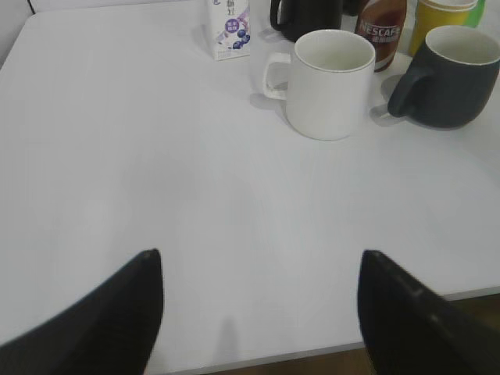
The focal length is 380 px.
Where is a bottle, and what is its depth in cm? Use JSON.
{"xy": [380, 19], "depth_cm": 46.0}
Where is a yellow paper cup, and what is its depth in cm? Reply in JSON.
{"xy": [434, 13], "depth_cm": 47.5}
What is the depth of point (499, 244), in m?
0.329
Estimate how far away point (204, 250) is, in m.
0.330
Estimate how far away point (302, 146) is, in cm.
41.5
